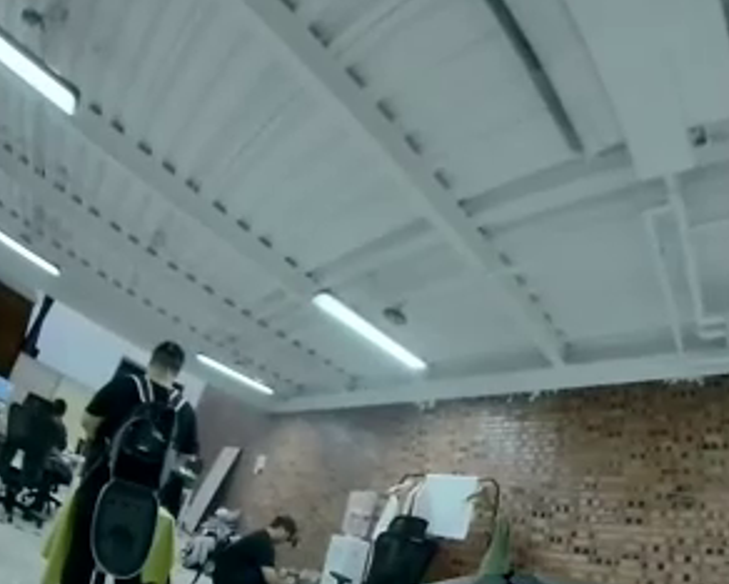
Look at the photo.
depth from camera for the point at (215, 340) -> About 5.93 meters.
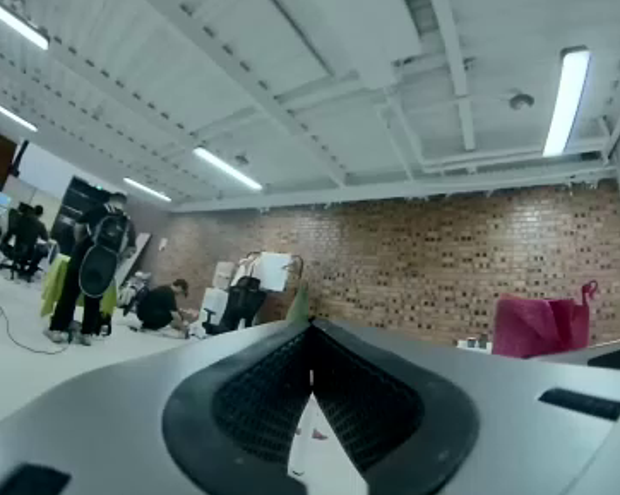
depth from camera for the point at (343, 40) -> About 1.33 meters.
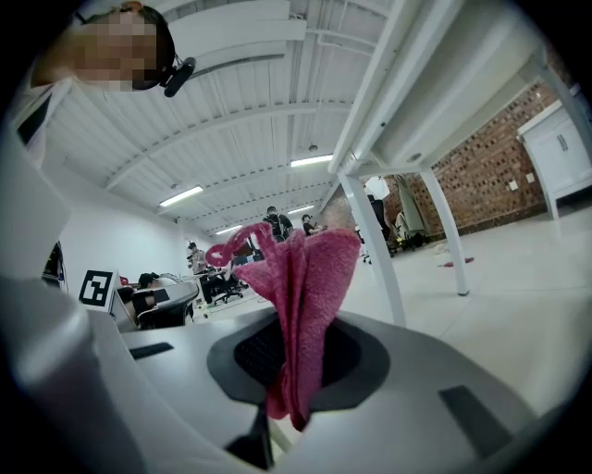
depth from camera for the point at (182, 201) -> About 3.18 meters.
